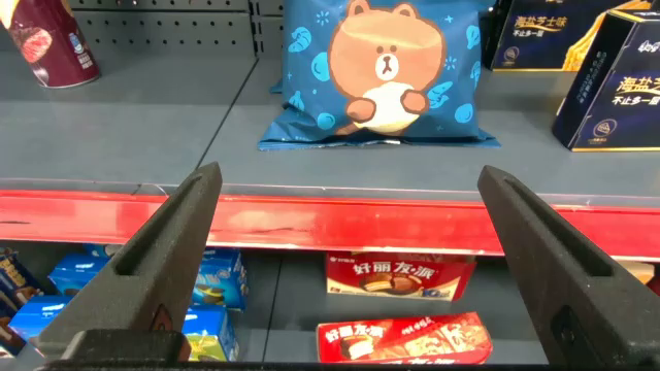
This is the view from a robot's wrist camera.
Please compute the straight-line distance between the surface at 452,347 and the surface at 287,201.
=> Roughly 37.7 cm.
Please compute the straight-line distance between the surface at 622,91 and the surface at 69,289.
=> Roughly 76.6 cm.
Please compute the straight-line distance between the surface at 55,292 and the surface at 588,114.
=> Roughly 83.7 cm.
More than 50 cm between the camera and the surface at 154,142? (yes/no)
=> No.
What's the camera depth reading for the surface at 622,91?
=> Roughly 27.3 cm from the viewpoint.
